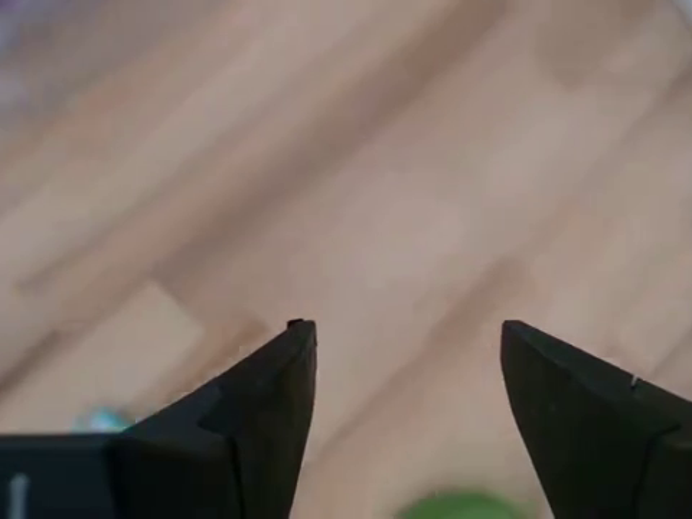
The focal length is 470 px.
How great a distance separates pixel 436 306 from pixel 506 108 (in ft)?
0.438

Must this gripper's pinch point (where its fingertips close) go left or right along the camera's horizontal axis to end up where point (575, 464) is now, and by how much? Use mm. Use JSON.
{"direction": "right", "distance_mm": 22}

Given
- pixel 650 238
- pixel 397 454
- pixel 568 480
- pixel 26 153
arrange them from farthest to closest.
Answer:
pixel 650 238 > pixel 397 454 > pixel 26 153 > pixel 568 480

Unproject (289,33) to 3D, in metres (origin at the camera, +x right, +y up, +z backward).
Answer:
(-0.032, 0.129, -0.268)

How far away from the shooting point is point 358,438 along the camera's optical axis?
274 millimetres

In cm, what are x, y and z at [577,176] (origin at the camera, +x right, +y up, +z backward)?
(15.3, 5.5, -30.1)

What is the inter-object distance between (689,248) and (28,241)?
412mm

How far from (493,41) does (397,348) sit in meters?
0.202

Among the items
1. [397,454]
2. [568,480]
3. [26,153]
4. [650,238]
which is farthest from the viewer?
[650,238]

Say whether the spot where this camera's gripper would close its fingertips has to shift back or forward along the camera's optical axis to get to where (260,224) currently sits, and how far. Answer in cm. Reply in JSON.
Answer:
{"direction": "forward", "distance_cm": 15.6}

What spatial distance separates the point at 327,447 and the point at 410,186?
16.1 centimetres

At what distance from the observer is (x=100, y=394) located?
25.0 centimetres

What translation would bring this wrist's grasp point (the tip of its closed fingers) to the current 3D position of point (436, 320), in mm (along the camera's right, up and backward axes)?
(39, -17, -174)

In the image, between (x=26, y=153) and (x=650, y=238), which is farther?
(x=650, y=238)

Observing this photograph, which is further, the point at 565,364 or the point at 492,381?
the point at 492,381

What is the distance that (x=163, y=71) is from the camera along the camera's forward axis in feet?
0.840

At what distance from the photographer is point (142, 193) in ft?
0.833

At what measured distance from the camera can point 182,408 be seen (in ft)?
0.218

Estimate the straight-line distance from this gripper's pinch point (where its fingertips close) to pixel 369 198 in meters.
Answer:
0.176

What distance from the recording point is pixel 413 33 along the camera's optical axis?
281 millimetres

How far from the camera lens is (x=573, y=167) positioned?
30.0 cm

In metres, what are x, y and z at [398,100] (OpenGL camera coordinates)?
(0.032, 0.095, -0.279)

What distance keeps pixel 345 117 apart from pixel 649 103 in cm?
21.6

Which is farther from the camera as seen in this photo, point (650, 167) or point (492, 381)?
point (650, 167)

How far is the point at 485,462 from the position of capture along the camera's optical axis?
288 mm

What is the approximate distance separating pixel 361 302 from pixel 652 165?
226mm

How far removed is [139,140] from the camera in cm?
25.4
